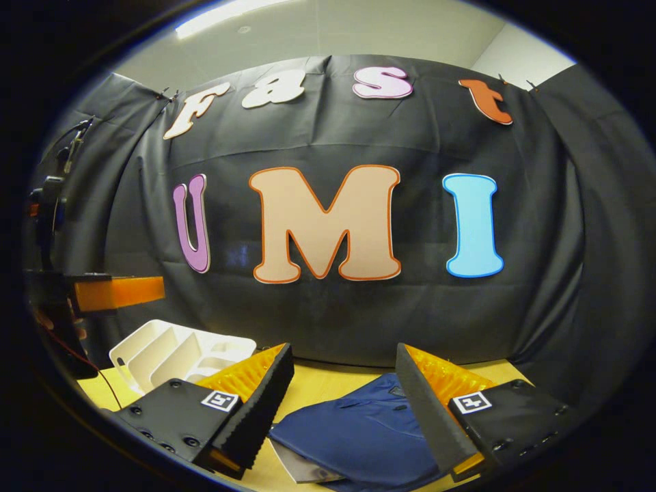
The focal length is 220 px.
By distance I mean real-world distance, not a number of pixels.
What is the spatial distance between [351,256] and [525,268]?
1.507ft

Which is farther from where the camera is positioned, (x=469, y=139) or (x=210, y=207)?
(x=210, y=207)

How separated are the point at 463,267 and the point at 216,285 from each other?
0.663m

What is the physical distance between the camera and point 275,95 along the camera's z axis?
48.6 cm

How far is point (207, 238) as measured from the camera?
54.2cm

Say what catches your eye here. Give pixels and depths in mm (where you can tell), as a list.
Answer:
- bookshelf [179, 346]: 353 mm
- table [322, 379]: 497 mm
- dark blue schoolbag [357, 430]

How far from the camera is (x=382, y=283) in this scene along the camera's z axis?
47.5 cm

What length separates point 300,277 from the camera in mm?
511

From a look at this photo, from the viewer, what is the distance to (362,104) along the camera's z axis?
44.1cm

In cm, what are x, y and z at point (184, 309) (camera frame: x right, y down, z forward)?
(-53.5, 25.7, 64.5)

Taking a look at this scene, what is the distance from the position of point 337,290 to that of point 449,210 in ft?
1.090

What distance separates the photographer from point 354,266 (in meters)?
0.477

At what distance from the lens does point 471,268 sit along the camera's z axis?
422 mm

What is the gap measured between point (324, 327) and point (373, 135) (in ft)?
1.810

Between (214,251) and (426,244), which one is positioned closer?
(426,244)

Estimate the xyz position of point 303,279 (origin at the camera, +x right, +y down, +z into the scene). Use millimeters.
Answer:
(-58, 89, 509)

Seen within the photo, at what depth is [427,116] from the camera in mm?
411
